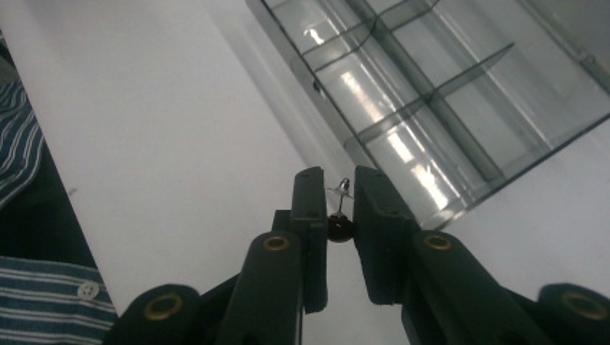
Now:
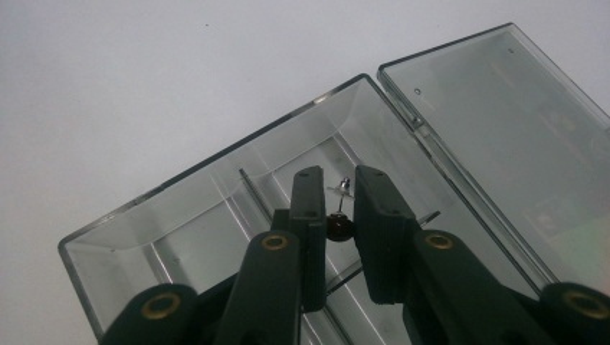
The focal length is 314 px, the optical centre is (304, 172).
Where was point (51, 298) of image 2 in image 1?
[205, 41]
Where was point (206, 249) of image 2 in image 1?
[298, 17]
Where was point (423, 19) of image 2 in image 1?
out of view
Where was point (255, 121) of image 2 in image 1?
out of view
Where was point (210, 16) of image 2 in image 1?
out of view
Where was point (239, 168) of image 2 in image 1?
out of view
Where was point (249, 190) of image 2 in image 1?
out of view
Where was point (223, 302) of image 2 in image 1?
on the gripper
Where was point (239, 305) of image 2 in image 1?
on the gripper
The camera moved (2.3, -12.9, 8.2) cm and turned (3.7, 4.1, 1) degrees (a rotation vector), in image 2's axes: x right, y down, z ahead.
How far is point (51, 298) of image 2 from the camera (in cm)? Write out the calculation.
In image 1: (205, 41)
Lens distortion: small
With the camera's turn undone = (205, 41) rotated by (-3.7, -4.1, -1) degrees = (180, 63)
Parallax in y = 63 - 298 = -235 px
Pixels from centre = 63 - 172 = -109 px
Depth = (focal length × move down - pixels from centre × move ahead) / parallax = (314 × (-12.9) - (-109) × 8.2) / (-235) = (-4050.6 - (-893.8)) / (-235) = -3156.8 / (-235) = 13.4 cm
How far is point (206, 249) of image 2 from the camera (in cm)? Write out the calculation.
In image 1: (298, 17)
Lens distortion: small
With the camera's turn undone = (298, 17) rotated by (-3.7, -4.1, -1) degrees = (273, 41)
Parallax in y = 41 - 249 = -208 px
Pixels from centre = 41 - 172 = -131 px
Depth = (focal length × move down - pixels from centre × move ahead) / parallax = (314 × (-12.9) - (-131) × 8.2) / (-208) = (-4050.6 - (-1074.2)) / (-208) = -2976.4 / (-208) = 14.3 cm
